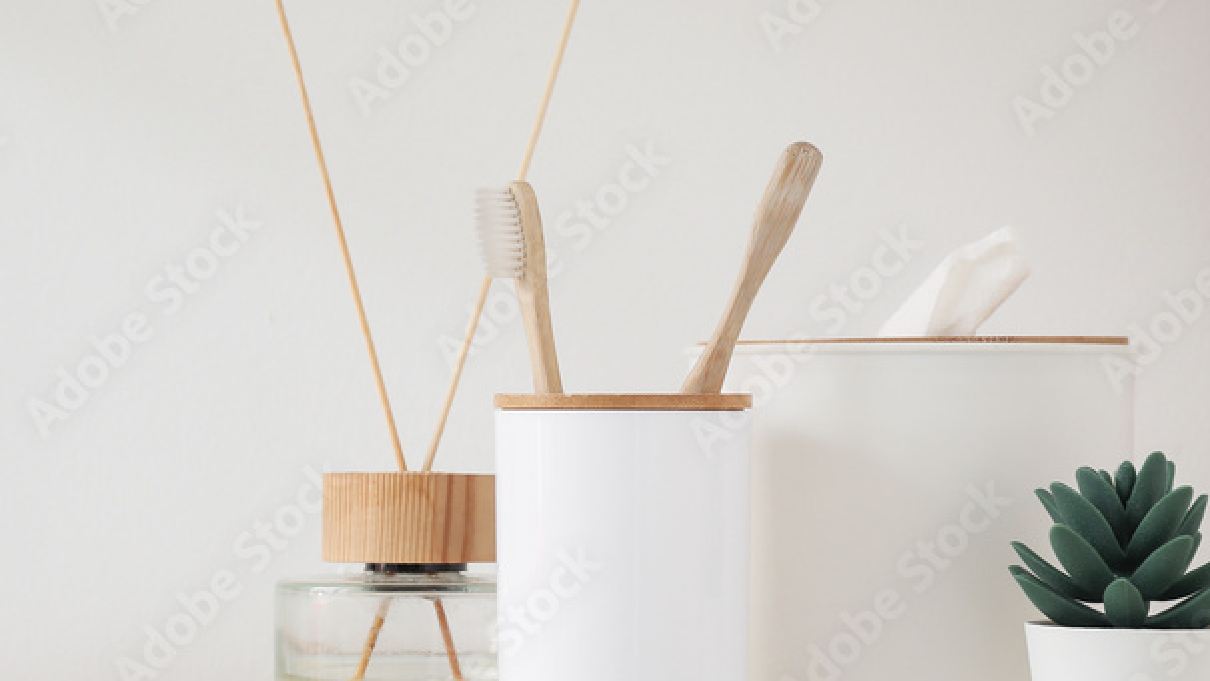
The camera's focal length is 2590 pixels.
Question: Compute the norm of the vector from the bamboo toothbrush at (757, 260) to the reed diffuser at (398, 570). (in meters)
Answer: 0.144 metres

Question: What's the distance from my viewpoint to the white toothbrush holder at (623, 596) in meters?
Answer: 0.693 metres

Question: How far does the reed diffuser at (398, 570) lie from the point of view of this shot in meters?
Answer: 0.775 metres

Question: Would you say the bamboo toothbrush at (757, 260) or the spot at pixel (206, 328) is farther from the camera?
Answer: The spot at pixel (206, 328)

